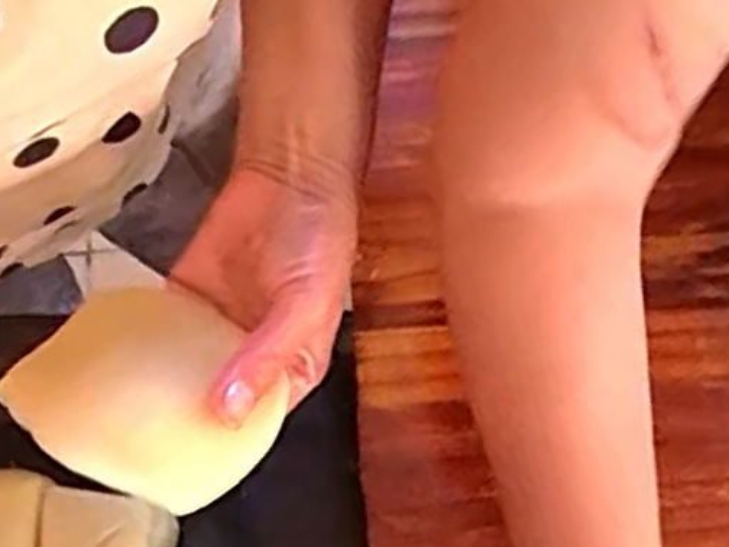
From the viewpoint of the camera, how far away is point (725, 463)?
555mm

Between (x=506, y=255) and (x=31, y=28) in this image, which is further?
(x=506, y=255)

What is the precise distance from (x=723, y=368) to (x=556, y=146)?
0.243 meters

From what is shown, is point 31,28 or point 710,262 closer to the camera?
point 31,28

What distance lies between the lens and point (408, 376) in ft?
1.883

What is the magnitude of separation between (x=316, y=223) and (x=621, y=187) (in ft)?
0.402

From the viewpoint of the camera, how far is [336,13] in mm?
438

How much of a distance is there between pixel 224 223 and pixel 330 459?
212 mm

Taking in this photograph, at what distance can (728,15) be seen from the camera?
1.115 feet

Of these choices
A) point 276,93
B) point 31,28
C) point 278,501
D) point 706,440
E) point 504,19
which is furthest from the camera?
point 278,501

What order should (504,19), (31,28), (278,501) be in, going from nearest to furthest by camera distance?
1. (31,28)
2. (504,19)
3. (278,501)

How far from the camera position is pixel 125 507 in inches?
22.02

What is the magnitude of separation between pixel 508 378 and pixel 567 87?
0.411 ft

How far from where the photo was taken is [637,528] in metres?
0.415

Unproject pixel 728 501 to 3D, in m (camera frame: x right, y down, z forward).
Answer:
(0.190, 0.119, 0.551)

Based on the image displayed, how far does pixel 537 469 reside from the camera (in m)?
0.426

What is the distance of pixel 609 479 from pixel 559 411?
3.3 centimetres

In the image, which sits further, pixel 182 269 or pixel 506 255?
pixel 182 269

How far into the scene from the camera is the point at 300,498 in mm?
616

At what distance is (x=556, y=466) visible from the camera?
0.422 meters

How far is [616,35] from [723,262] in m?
0.277

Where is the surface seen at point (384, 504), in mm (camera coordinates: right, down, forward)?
(10, 120, 556)

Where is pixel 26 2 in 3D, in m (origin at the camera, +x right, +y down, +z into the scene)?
(-0.099, -0.080, 0.319)
